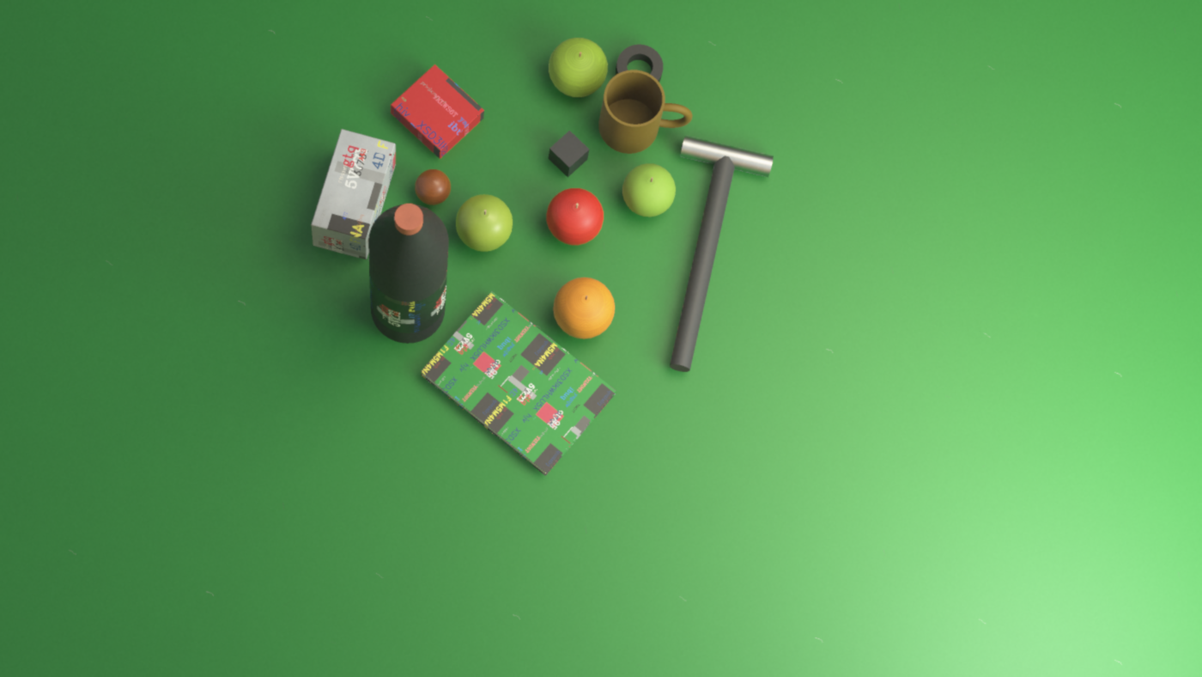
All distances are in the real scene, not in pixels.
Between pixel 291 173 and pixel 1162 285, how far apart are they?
1061mm

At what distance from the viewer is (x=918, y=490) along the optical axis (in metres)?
3.017

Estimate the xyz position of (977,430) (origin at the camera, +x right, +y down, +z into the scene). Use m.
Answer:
(0.446, 0.109, 3.044)

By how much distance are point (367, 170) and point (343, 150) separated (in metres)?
0.037

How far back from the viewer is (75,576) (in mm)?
2912

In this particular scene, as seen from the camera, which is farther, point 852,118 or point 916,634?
point 852,118

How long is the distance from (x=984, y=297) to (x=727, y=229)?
1.049 feet

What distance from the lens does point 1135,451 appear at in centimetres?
305.1

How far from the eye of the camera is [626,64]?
313.3 cm

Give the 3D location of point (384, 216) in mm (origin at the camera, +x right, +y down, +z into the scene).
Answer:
(-237, -133, 2805)

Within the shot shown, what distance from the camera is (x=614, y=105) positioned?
3.131 m

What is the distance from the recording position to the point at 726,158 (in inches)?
121.97

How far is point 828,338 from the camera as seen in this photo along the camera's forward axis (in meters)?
3.066

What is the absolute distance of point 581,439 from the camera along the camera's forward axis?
3.005 meters

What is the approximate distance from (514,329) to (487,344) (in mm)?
38
